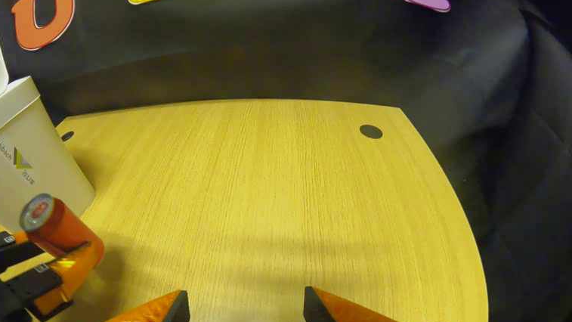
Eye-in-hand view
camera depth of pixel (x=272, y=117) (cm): 54.7
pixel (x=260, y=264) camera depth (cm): 28.6
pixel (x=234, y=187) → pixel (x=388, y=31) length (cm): 49.7
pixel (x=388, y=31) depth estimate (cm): 42.8
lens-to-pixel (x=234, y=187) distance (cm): 38.3
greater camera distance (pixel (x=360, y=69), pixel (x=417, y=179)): pixel (x=360, y=69)
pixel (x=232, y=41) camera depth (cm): 45.1
